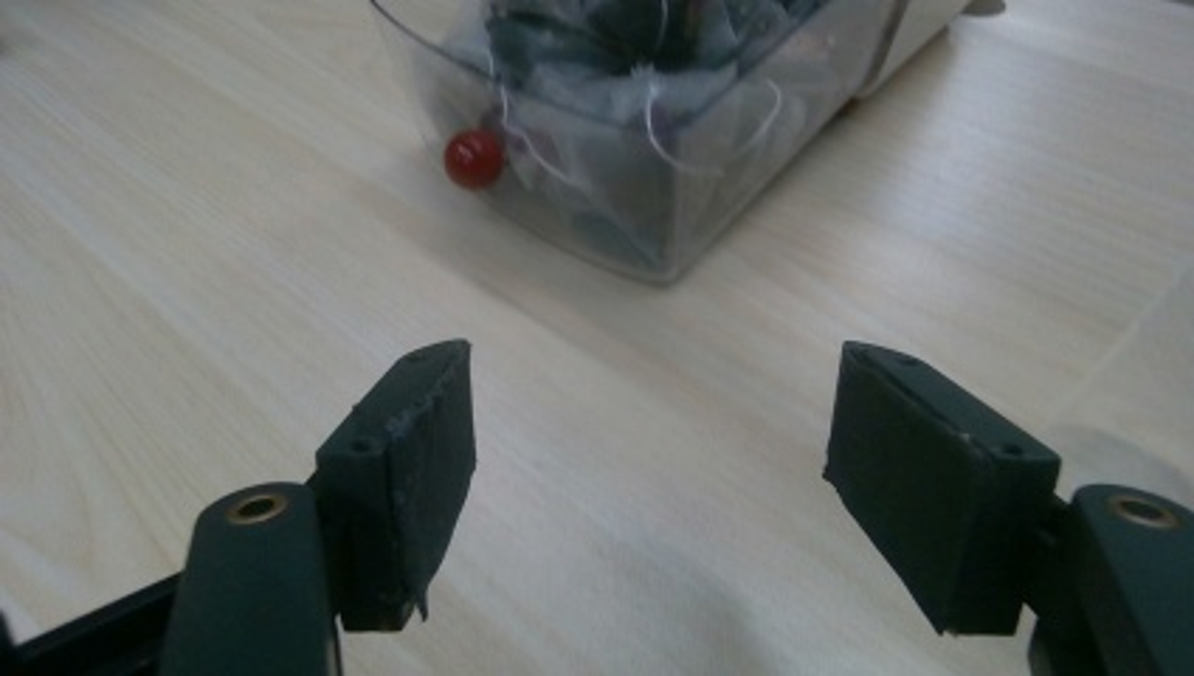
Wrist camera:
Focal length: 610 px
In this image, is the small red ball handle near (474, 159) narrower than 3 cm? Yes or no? yes
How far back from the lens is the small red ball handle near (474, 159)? The depth is 17 cm.
